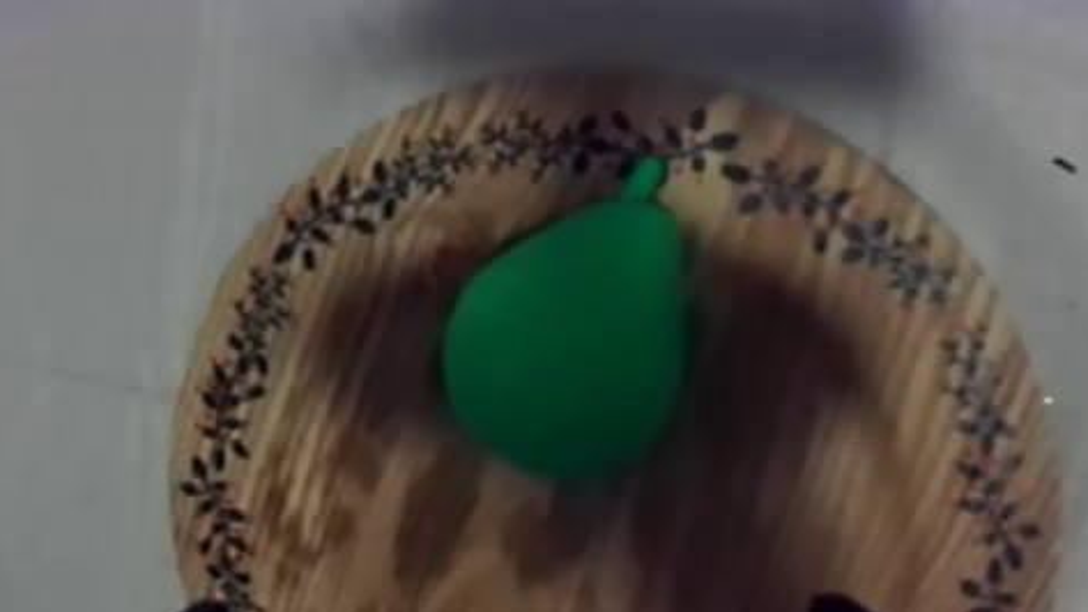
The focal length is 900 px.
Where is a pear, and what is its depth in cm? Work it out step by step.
Position in the image: (573, 348)
Edges: (567, 215), (567, 482)
Size in the image = 482 - 215 = 267 px
Actual size ≈ 7.4 cm
Depth = focal length * actual size / size in the image = 900 * 7.4 / 267 = 24.9 cm
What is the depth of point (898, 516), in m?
0.263
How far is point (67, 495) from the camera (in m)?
0.339
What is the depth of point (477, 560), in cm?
30.1
